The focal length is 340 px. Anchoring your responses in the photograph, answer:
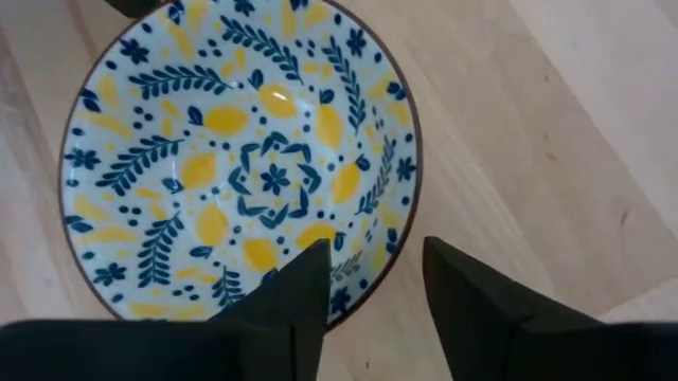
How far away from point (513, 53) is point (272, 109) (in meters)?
0.109

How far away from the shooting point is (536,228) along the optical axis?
14.1 cm

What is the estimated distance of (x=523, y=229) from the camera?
0.467ft

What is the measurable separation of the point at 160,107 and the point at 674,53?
0.688ft

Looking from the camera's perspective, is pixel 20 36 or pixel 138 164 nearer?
pixel 138 164

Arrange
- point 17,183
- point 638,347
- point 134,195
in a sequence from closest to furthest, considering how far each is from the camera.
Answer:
point 638,347 < point 134,195 < point 17,183

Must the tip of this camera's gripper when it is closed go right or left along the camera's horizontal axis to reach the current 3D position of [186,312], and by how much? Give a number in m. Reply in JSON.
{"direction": "left", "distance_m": 0.066}

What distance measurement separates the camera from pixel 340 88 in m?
0.127

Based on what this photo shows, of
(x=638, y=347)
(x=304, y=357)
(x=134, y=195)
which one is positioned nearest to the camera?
(x=638, y=347)

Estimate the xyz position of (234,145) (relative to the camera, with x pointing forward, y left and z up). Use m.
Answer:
(0.147, 0.046, 0.020)

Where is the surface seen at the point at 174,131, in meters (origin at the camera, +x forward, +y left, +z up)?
(0.141, 0.070, 0.025)

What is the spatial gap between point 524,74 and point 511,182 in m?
0.048

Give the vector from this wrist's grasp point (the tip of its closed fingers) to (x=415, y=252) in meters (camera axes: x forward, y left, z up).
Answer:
(0.041, -0.023, -0.009)

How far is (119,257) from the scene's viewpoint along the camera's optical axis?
0.397 ft

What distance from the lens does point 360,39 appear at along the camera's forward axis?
0.352 feet

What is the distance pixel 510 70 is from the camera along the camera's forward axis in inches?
5.89

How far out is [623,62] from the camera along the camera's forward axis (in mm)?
140

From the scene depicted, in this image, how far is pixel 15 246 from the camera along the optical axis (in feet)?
0.642

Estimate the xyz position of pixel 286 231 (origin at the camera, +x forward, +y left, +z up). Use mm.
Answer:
(143, 23, -17)

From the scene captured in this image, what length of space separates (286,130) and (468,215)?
8.7 cm

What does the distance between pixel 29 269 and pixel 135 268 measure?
0.127m

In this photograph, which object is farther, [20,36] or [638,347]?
[20,36]

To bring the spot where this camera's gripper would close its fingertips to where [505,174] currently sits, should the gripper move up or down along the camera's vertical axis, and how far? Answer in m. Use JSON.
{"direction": "up", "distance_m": 0.026}

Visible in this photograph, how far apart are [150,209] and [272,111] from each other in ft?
0.208

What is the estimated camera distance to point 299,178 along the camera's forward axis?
144 mm

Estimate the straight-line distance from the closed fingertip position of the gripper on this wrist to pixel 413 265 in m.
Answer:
0.048
